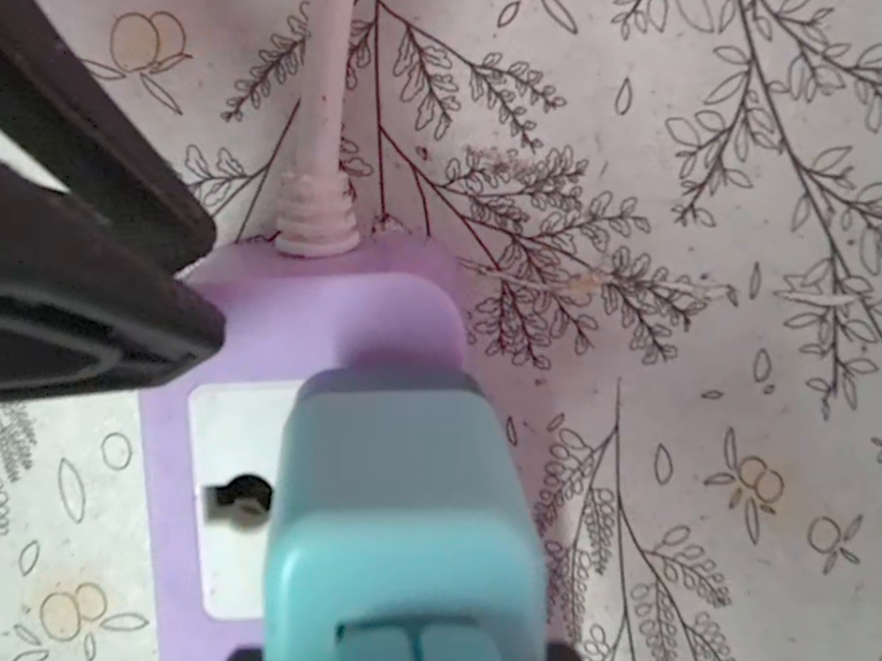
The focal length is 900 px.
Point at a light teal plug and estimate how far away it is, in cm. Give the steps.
Position in the image: (398, 521)
Edges: (265, 660), (543, 660)
Size in pixels = 543 − 265 = 278 px
Real size ≈ 2.4 cm
Distance = focal length × real size / size in pixels = 900 × 2.4 / 278 = 7.8 cm
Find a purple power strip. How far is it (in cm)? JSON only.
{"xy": [354, 308], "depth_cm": 12.9}
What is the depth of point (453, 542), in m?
0.078
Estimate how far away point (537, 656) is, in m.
0.079
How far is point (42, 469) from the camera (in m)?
0.168
